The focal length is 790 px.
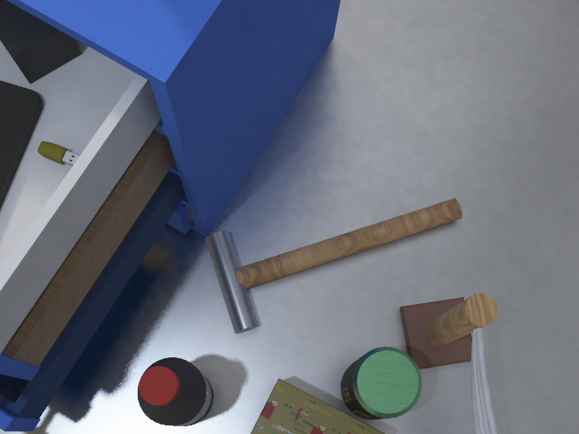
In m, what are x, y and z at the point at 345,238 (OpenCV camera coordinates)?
(0.062, 0.023, 0.873)

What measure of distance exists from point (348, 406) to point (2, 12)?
0.505 meters

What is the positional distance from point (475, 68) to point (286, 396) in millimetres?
463

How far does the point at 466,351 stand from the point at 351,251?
165 millimetres

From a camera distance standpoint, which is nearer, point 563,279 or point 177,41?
point 177,41

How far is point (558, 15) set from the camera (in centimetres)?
98.3

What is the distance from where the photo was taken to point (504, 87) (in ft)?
3.130

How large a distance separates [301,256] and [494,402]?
26.4 cm

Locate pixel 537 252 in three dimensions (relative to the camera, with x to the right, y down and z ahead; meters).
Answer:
(0.285, 0.041, 0.901)

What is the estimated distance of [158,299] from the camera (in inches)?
34.34

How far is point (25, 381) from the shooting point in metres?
0.733

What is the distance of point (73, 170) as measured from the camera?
20.12 inches

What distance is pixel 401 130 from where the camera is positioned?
36.79 inches

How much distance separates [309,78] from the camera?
947mm

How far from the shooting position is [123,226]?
653 millimetres

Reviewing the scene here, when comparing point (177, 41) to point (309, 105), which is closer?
point (177, 41)

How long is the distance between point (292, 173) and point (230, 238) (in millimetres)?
108

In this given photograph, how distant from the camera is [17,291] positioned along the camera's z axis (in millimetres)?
516

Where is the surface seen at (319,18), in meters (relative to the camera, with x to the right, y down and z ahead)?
(0.031, -0.207, 0.823)

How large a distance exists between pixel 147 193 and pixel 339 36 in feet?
1.315
